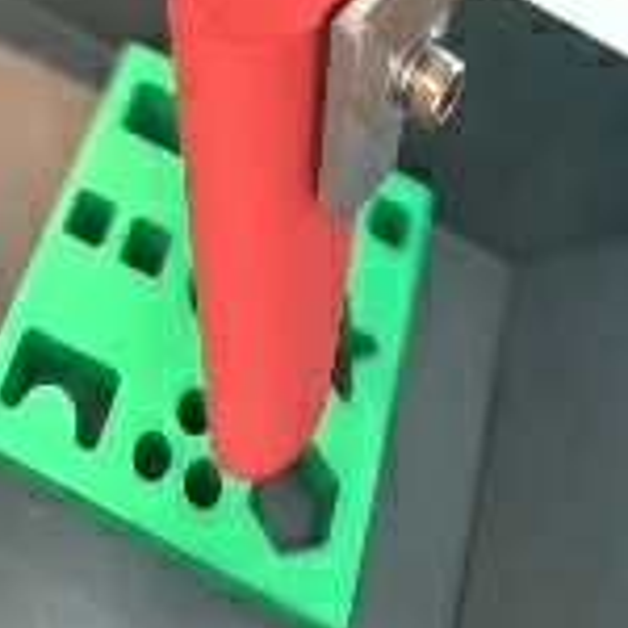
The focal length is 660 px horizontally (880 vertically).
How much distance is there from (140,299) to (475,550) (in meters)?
0.245

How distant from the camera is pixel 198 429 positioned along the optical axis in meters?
0.411

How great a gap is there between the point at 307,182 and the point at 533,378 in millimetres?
363

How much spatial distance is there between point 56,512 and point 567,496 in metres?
0.312

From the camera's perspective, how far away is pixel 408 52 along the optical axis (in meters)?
0.110

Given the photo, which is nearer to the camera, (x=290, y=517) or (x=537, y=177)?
(x=290, y=517)

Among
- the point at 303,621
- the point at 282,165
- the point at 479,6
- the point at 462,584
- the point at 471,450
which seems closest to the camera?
the point at 282,165

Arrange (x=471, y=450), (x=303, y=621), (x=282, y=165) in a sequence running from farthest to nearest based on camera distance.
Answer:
(x=471, y=450) → (x=303, y=621) → (x=282, y=165)

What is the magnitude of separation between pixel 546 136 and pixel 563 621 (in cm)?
22.7

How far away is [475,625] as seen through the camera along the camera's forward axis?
1.378ft

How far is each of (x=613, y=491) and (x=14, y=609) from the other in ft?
1.158

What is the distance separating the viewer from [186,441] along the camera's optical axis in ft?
1.232

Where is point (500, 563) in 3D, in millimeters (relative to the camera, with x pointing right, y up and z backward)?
(114, -115, -427)

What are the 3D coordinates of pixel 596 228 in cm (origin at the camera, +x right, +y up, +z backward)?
(19.9, 4.7, -48.0)

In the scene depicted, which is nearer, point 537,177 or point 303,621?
point 303,621

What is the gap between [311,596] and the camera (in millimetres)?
368

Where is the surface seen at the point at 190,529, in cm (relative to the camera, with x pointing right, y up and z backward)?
(-6.8, -8.8, -36.3)

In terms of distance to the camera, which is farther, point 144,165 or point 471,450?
point 471,450

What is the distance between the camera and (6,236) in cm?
43.7

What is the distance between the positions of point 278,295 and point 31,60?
1.324 ft

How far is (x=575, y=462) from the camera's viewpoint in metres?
0.427

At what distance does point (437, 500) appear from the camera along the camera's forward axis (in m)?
0.453

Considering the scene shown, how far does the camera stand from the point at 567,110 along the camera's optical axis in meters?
0.433
